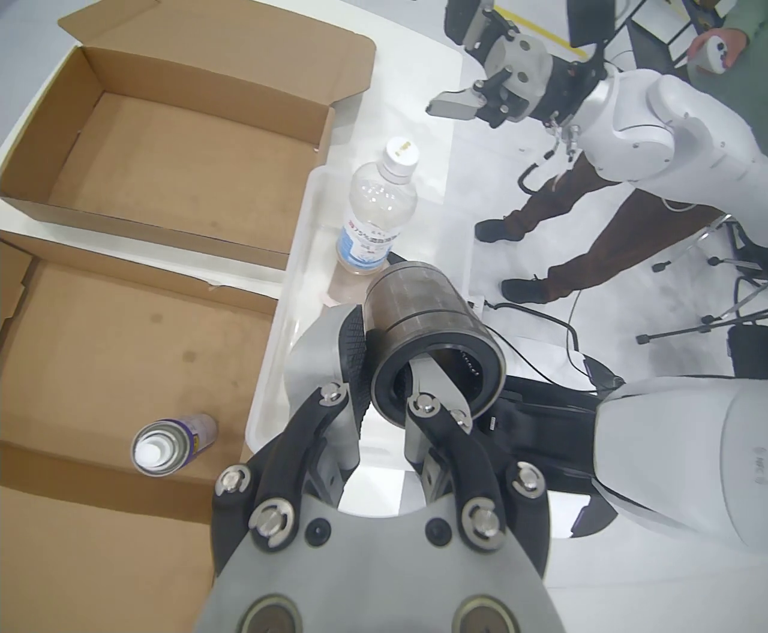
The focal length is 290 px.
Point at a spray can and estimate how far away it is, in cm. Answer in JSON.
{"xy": [166, 445], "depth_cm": 21.4}
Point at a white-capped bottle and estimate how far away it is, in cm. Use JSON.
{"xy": [382, 194], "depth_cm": 25.9}
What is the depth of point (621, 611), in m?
1.152
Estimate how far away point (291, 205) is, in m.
0.387
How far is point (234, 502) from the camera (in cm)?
6.9
